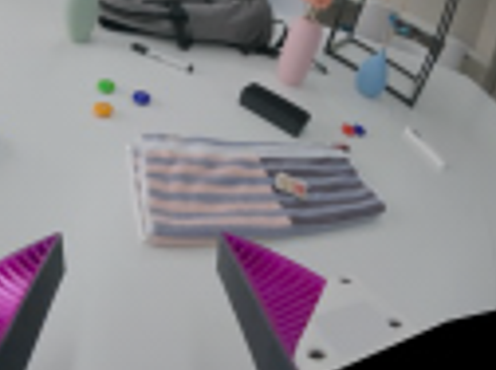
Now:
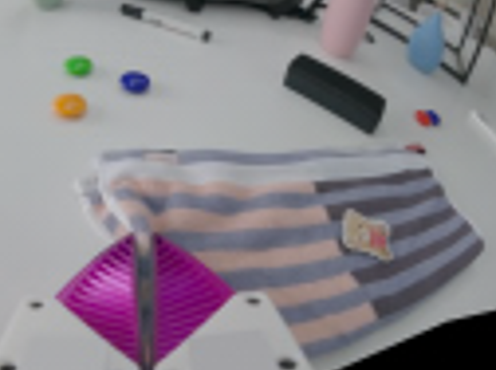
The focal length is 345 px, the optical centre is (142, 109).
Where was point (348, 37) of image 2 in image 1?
[297, 70]
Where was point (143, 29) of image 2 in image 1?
[147, 62]
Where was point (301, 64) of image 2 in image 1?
[252, 90]
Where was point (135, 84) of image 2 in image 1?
[142, 99]
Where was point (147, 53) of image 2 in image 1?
[149, 79]
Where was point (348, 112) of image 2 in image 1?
[282, 122]
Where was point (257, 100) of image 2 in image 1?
[219, 112]
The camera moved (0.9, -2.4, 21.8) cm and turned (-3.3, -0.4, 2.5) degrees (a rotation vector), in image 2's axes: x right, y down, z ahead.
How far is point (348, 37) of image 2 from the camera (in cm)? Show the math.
Match in image 1: (297, 70)
Lens distortion: too large to triangulate
Depth by eye ≈ 46.7 cm
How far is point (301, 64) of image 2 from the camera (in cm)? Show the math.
Match in image 1: (252, 90)
Lens distortion: too large to triangulate
Depth by eye ≈ 37.2 cm
